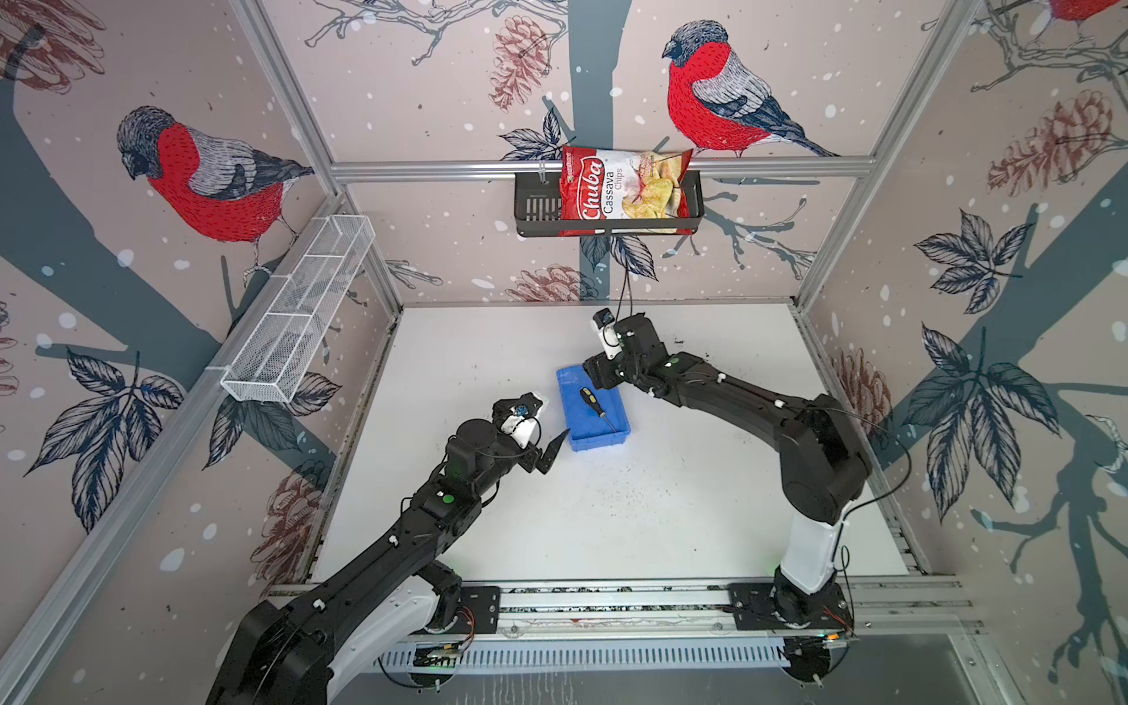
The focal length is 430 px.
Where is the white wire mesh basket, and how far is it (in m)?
(275, 358), 0.717 m
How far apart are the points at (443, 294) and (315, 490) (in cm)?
59.1
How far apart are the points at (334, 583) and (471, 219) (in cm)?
82.9
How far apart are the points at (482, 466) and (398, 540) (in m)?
0.140
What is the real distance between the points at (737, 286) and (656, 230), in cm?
43.2
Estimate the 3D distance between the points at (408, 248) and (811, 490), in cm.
104.5
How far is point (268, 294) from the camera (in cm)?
74.9
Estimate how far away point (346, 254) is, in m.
0.831
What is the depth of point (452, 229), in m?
1.092
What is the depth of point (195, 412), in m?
0.591
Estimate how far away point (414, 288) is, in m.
1.231
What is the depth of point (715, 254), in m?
1.163
